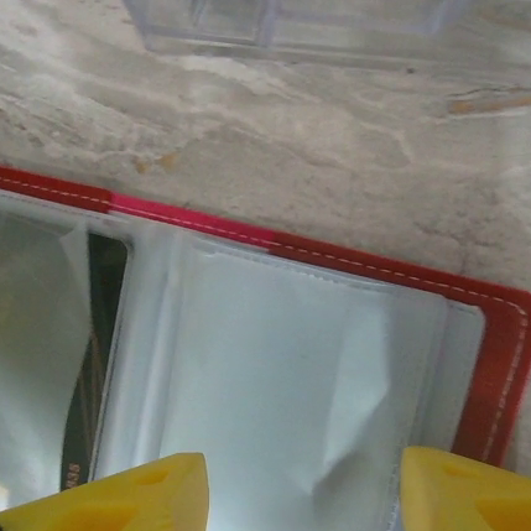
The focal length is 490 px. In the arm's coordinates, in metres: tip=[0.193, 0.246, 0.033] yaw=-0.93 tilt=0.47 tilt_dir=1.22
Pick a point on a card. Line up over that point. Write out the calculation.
Card: at (100, 352)
Spot straight below the gripper: (323, 442)
Gap right in the image ≈ -0.056 m
Gap up in the image ≈ 0.020 m
Image right, in the arm's axes = (cos(yaw), sin(yaw)) = (cos(-0.93), sin(-0.93)) = (0.598, -0.802)
Image up, in the arm's axes = (-sin(yaw), cos(yaw)) = (0.802, 0.598)
Move = gap right * image right + gap up * image up = -0.056 * (0.598, -0.802) + 0.020 * (0.802, 0.598) = (-0.017, 0.057) m
Goal = tip + move = (0.193, 0.246) + (-0.017, 0.057) = (0.176, 0.303) m
Length of the move = sqrt((-0.017)^2 + 0.057^2) = 0.059 m
Lined up already (within 0.02 m)? 0.059 >= 0.02, so no
